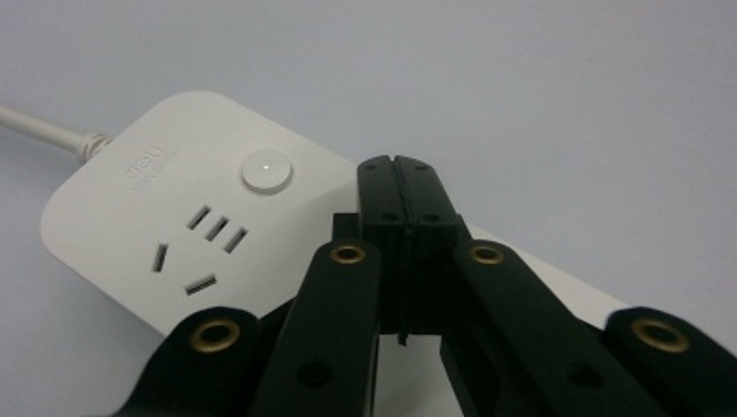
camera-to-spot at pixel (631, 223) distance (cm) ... 16
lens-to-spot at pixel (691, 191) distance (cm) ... 17
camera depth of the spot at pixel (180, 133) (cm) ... 12
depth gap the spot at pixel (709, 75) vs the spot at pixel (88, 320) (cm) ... 8
